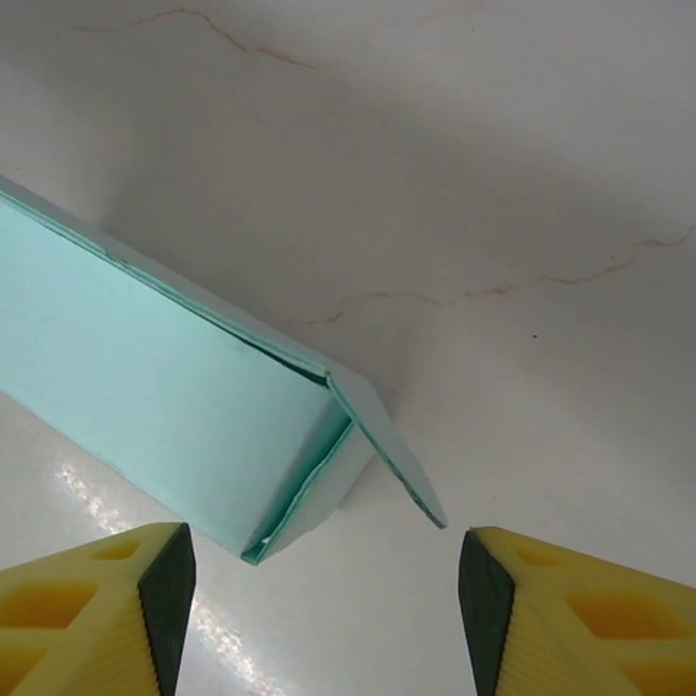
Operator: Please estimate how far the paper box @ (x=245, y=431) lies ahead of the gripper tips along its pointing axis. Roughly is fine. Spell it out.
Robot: Three centimetres
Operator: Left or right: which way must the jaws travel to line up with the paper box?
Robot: Left
